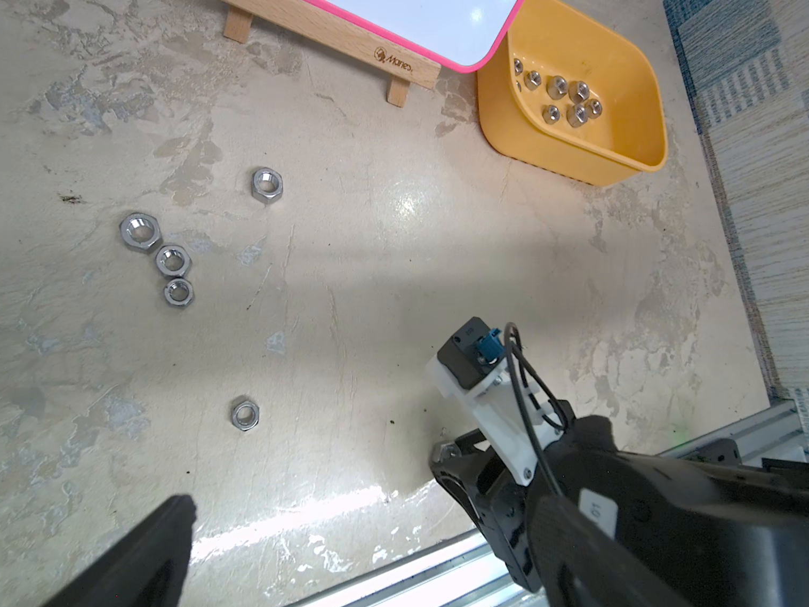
In order to be centred horizontally, the hex nut at (171, 256) would have to be shifted to the right.
The vertical direction in the picture that takes the wooden stand at (338, 34) to the hex nut at (171, 256) is down.
Since the wooden stand at (338, 34) won't move, the hex nut at (171, 256) must go to the right in the image to meet it.
